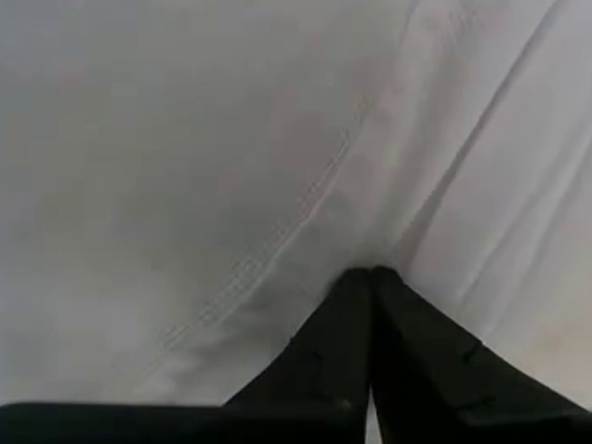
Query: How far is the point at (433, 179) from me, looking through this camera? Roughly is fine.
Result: Close to 108mm.
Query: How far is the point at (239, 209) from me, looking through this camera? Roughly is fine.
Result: Close to 104mm.
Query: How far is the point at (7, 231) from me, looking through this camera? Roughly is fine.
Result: Close to 97mm.
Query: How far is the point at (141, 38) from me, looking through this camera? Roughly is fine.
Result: Close to 92mm.
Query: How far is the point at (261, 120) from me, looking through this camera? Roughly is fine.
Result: Close to 99mm.
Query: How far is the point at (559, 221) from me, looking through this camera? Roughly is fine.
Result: Close to 115mm.
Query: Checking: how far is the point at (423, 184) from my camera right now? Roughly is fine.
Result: Around 108mm.
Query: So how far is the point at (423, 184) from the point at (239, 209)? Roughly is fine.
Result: approx 37mm
